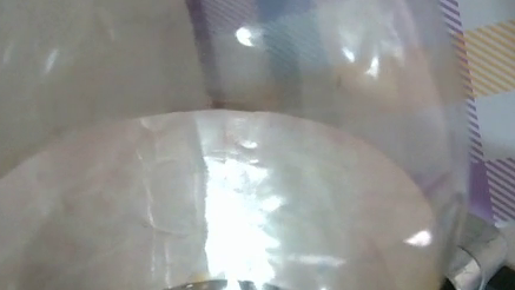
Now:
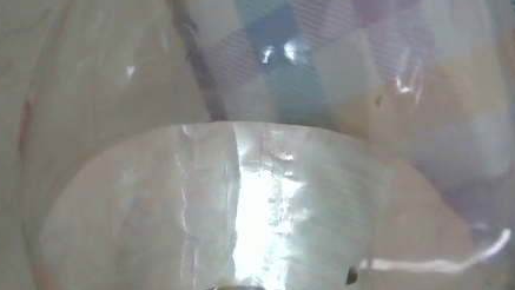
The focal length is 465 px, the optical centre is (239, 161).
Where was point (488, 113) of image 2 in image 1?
[491, 97]
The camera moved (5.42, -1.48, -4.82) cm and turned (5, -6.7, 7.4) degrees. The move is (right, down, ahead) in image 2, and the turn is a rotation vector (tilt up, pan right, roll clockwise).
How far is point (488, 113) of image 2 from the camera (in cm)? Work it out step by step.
In image 1: (491, 97)
Lens distortion: small
With the camera's turn undone = (491, 97) rotated by (-5, 6.7, -7.4) degrees = (554, 97)
Shift in x = 554 - 488 = 66 px
Pixels from centre = 554 - 239 = 315 px
Depth = (focal length × move right - pixels from centre × move ahead) / shift = (465 × 5.42 - 315 × (-4.82)) / 66 = (2520.3 - (-1518.3)) / 66 = 4038.6 / 66 = 61.2 cm
